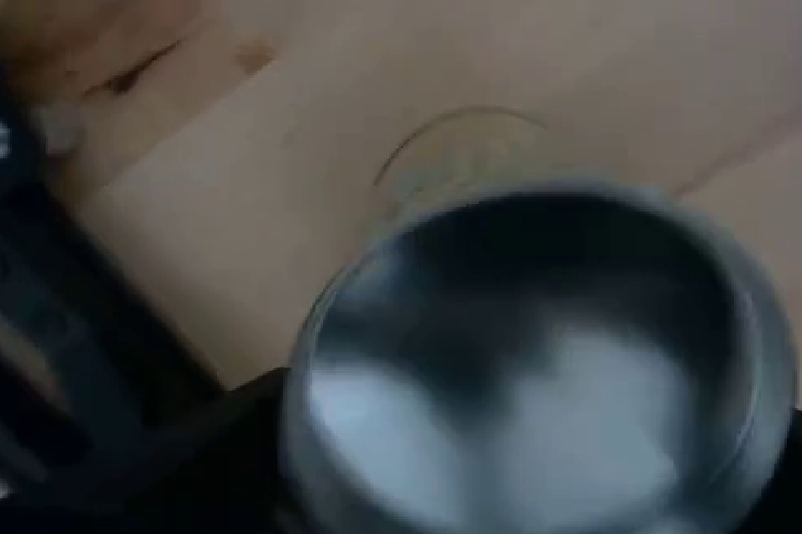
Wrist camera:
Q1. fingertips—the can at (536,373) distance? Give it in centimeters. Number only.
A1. 2.4

